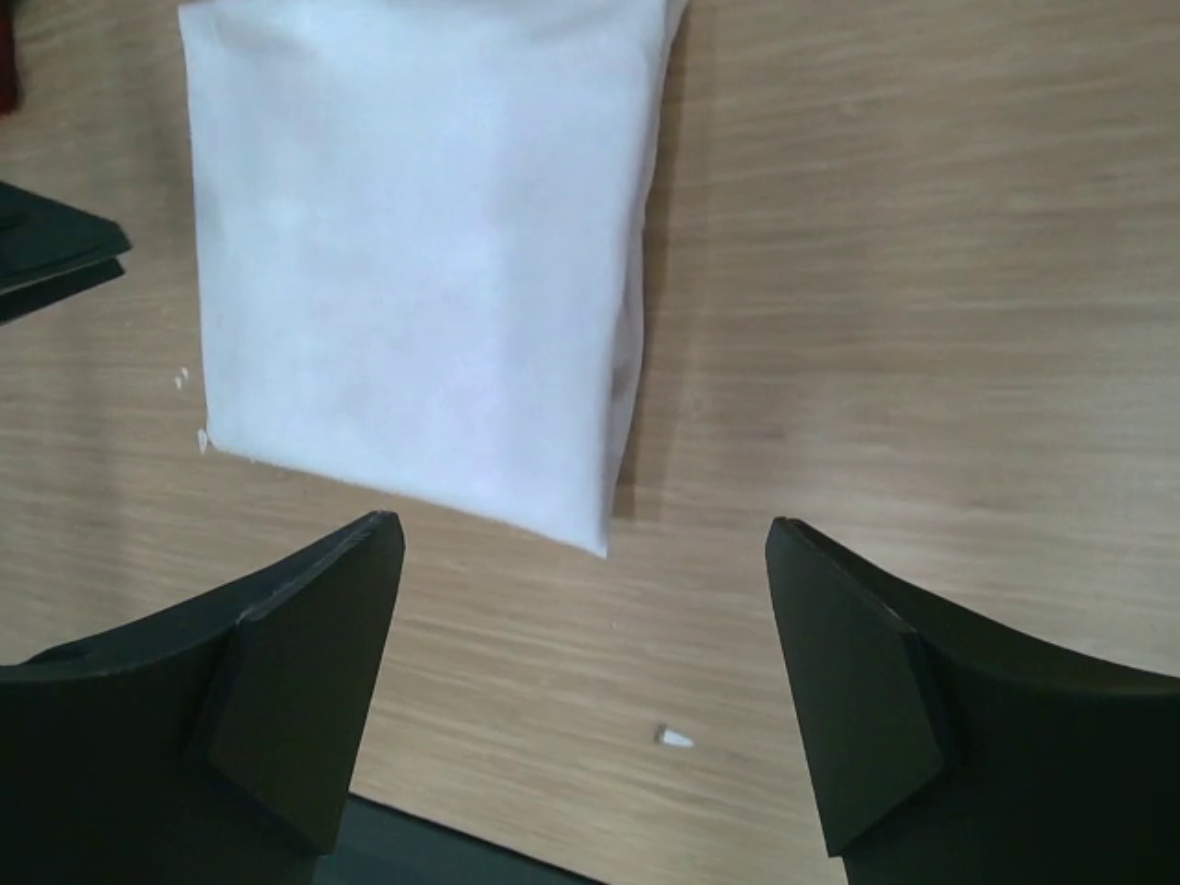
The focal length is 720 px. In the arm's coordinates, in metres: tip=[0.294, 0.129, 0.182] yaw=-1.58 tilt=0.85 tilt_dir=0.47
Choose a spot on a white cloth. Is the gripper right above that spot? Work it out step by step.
White cloth: pixel (424, 170)
Going straight down, the gripper lands at: (778, 433)
Error right in the picture ≈ -0.155 m
Error up in the picture ≈ 0.113 m
Picture right, in the arm's axes = (cos(yaw), sin(yaw)) = (cos(-1.58), sin(-1.58)) = (-0.009, -1.000)
Picture up, in the arm's axes = (-sin(yaw), cos(yaw)) = (1.000, -0.009)
Move = error right × picture right + error up × picture up = -0.155 × (-0.009, -1.000) + 0.113 × (1.000, -0.009) = (0.114, 0.154) m
New position = tip + move = (0.294, 0.129) + (0.114, 0.154) = (0.408, 0.283) m
Distance to move = √(0.114² + 0.154²) = 0.192 m
Lined up (within 0.02 m)? 0.192 ≥ 0.02, so no
